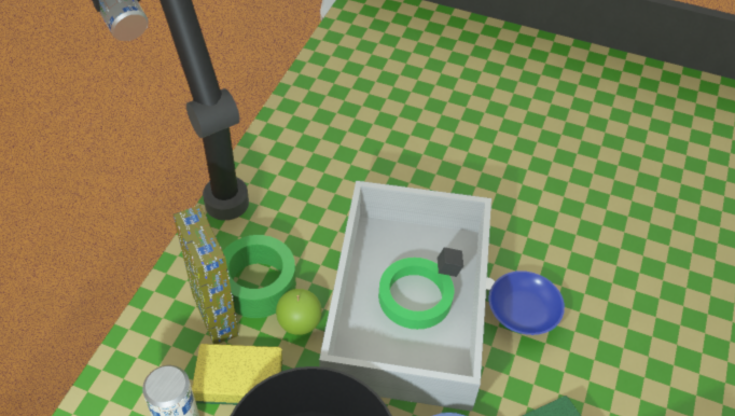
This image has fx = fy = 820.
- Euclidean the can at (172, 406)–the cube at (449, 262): 0.430 metres.
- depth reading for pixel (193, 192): 2.230 metres.
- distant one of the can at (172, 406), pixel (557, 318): Pixel (557, 318).
